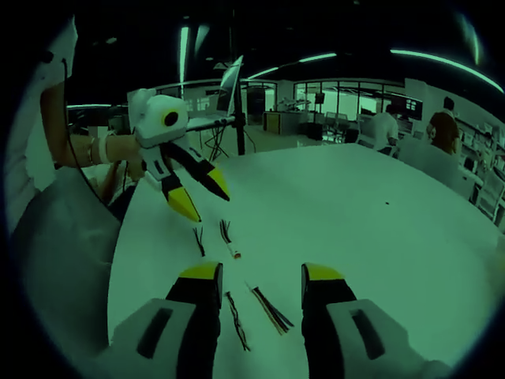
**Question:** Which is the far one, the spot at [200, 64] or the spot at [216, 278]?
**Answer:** the spot at [200, 64]

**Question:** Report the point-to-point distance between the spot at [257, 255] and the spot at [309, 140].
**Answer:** around 459.5 centimeters

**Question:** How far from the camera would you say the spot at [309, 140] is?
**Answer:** around 430.9 centimeters

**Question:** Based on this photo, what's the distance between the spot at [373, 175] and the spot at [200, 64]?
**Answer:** around 529.3 centimeters

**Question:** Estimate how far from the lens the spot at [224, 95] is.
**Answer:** around 62.3 centimeters

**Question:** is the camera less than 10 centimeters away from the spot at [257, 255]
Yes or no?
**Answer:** no

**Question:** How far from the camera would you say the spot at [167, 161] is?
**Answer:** around 22.1 centimeters

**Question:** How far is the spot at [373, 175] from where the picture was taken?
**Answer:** around 49.6 centimeters

